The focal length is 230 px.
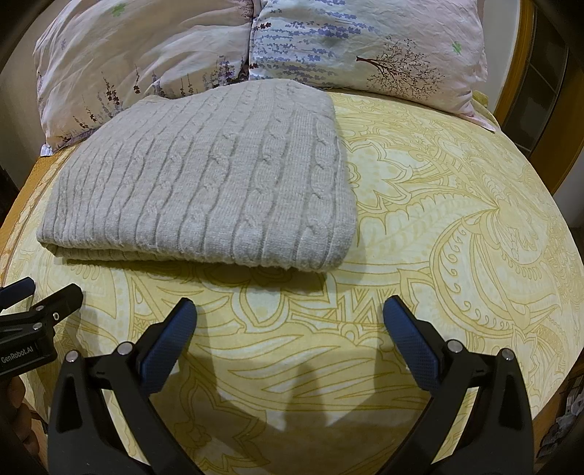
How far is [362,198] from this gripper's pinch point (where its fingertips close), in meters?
0.09

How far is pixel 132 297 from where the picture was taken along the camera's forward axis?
110 mm

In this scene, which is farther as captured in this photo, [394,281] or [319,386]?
[394,281]

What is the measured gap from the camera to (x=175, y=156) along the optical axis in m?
0.11

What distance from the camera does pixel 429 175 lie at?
0.17 meters

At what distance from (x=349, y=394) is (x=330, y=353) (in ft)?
0.08

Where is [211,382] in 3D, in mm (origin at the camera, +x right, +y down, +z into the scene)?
(-40, 71, 90)

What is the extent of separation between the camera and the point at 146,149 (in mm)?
113

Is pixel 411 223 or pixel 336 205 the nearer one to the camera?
pixel 336 205

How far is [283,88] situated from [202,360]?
0.22m

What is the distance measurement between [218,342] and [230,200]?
0.07 metres

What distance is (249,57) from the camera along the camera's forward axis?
0.791 ft

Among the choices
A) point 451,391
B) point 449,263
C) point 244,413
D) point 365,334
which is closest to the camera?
point 451,391

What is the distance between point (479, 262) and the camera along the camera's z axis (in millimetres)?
125

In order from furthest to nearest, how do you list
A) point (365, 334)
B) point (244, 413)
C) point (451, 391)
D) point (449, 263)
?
point (449, 263), point (365, 334), point (244, 413), point (451, 391)

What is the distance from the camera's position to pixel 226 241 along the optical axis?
95mm

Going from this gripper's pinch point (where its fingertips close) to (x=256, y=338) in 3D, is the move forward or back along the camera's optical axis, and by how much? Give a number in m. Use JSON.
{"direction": "back", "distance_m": 0.026}

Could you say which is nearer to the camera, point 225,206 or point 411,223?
point 225,206

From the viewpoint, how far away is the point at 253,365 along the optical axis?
95mm

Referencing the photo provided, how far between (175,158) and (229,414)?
0.462 ft

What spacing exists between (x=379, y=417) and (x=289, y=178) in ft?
0.43

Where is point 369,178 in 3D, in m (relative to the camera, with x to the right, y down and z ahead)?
(0.061, -0.047, 0.162)

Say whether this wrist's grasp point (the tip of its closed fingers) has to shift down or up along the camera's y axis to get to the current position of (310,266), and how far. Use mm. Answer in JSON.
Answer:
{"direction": "up", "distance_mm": 25}

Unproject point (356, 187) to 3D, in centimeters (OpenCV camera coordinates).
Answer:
(4.8, -3.8, 15.6)

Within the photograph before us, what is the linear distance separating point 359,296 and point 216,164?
0.345 ft

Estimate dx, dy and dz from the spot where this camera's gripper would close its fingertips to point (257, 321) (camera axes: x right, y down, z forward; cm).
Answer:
(-1.8, 0.6, -2.1)

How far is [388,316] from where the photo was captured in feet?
0.33
